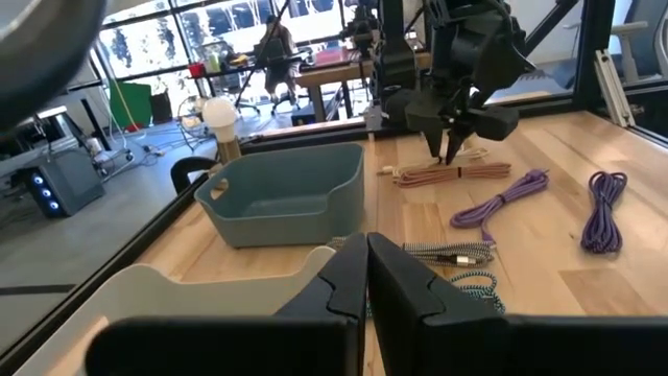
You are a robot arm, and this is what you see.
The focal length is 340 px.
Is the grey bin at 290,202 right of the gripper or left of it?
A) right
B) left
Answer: B
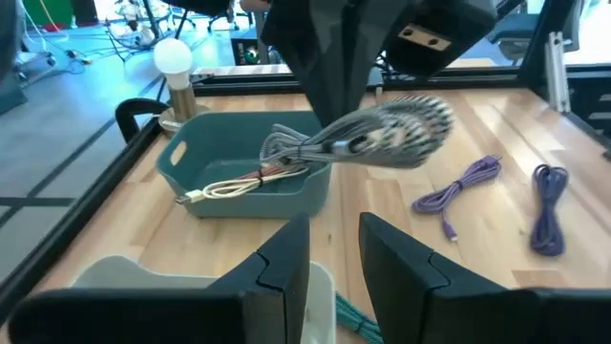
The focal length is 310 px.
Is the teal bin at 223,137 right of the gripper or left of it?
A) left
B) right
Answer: A
